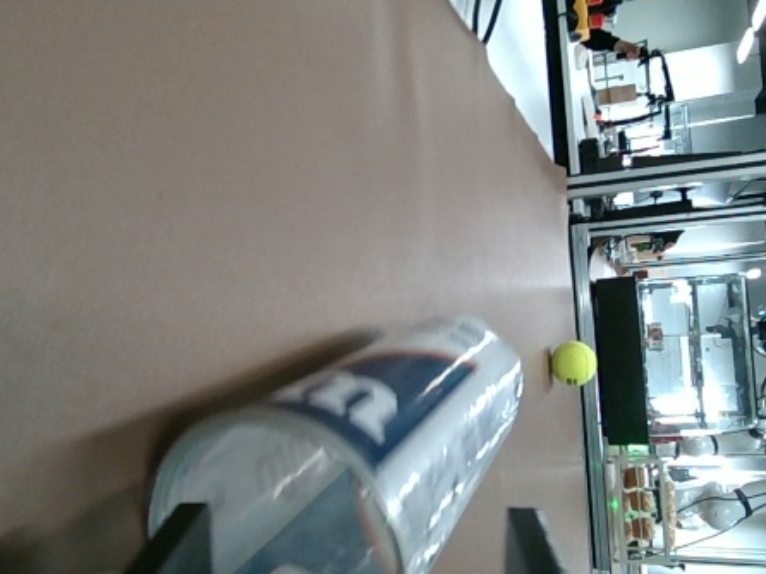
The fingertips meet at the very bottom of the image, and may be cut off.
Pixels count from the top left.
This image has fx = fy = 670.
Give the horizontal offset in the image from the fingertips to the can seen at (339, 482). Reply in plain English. That's 0.8cm to the left.
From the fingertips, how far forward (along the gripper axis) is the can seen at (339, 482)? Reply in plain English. 3.7cm forward.
